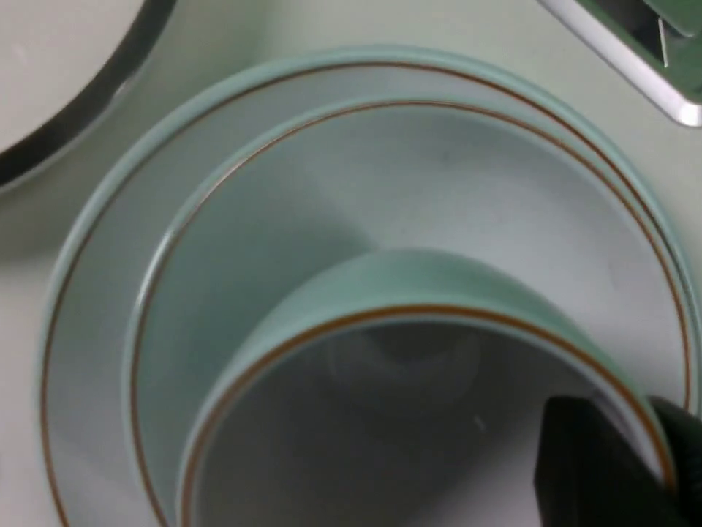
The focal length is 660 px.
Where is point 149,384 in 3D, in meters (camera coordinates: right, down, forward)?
(-0.055, 0.033, 0.181)

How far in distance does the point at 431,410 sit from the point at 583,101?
0.394 ft

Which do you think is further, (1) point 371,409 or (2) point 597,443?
(1) point 371,409

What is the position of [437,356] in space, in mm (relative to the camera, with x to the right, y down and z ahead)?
(25, 26, 188)

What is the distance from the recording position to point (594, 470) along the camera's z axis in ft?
0.30

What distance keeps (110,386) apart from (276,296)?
0.05m

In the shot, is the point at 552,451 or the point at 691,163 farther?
the point at 691,163

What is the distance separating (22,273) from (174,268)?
5.4cm

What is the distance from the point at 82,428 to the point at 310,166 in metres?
0.10

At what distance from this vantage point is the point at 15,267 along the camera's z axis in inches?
7.92

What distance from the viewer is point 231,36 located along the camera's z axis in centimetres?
21.2

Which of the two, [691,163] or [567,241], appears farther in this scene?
[691,163]

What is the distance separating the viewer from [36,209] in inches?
7.98

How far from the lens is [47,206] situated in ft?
0.67

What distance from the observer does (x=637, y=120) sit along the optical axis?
231 mm

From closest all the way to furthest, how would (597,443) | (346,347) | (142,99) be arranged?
1. (597,443)
2. (346,347)
3. (142,99)

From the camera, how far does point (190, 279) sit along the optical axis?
18.3 centimetres

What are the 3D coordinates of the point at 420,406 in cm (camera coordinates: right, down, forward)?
(1.9, 3.9, 18.0)

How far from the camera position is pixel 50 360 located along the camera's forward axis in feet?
0.60

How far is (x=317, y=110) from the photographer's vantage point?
185 mm

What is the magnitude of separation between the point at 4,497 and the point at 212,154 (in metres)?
0.12

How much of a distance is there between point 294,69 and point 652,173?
12.8 cm

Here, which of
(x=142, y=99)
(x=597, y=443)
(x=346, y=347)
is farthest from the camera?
(x=142, y=99)
